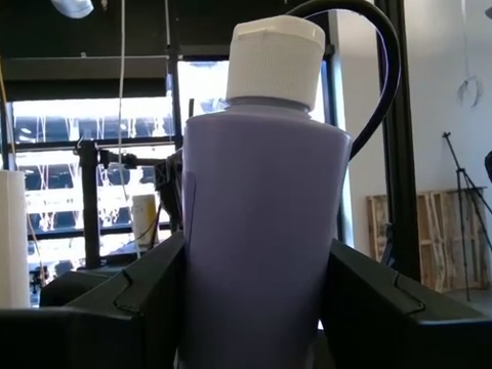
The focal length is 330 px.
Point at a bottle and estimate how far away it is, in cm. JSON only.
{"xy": [267, 157], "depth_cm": 7.5}
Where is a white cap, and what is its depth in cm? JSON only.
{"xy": [278, 42], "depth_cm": 7.9}
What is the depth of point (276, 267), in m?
0.079
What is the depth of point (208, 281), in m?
0.083
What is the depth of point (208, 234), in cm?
8.2
